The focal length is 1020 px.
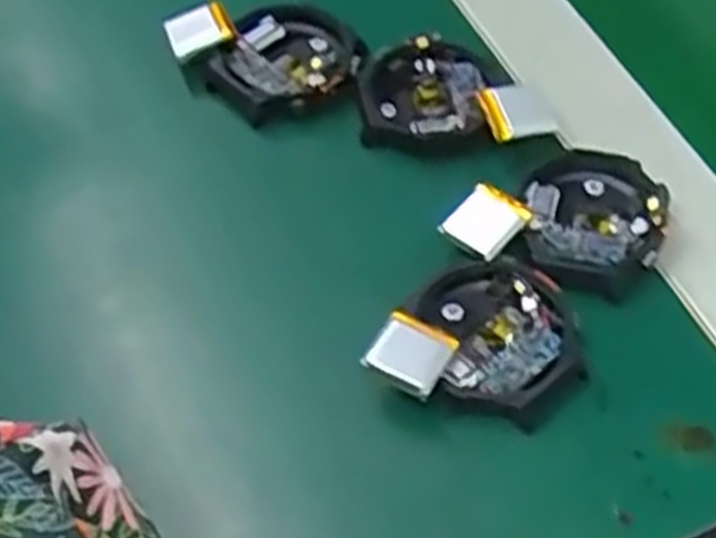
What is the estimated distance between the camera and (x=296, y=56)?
0.40m

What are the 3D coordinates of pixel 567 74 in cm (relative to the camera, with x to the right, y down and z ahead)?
(7.7, -7.1, 37.2)

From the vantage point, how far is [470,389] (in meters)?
0.29

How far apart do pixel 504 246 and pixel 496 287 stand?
0.044 ft

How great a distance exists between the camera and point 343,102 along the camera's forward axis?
37.6 cm

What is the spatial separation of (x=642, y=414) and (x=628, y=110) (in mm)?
119

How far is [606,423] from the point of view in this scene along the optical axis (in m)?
0.29

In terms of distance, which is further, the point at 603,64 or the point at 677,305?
the point at 603,64

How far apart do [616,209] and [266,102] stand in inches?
5.11

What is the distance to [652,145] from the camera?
0.35 metres

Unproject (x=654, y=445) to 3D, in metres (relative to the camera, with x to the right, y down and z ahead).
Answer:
(0.086, 0.051, 0.288)

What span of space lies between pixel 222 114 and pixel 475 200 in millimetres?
110

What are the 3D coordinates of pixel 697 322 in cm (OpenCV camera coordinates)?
(10.7, 1.7, 31.4)

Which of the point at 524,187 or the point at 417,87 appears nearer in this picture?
the point at 524,187

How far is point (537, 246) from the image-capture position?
325mm

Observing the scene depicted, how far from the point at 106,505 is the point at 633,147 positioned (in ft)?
0.68

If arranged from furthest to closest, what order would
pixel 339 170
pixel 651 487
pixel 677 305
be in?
pixel 339 170
pixel 677 305
pixel 651 487

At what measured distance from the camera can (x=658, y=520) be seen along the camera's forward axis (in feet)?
0.90

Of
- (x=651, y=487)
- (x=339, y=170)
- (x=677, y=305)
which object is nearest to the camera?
(x=651, y=487)

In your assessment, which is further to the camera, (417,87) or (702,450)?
(417,87)

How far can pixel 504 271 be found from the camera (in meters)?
0.32

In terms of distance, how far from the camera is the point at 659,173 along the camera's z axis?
1.119ft

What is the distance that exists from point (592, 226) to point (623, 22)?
43.1cm
